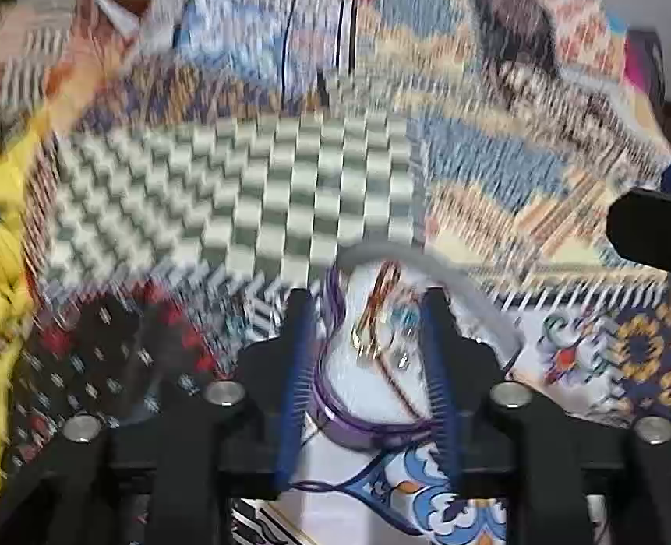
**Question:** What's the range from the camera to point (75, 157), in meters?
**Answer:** About 0.305 m

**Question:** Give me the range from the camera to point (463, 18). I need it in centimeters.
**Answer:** About 58.1 cm

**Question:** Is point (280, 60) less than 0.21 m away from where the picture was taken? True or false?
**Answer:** False

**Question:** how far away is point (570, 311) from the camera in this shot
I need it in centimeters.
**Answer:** About 25.7 cm

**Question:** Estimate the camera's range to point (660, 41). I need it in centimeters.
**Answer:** About 121.4 cm

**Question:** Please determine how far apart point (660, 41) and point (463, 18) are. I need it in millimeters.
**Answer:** About 1197 mm

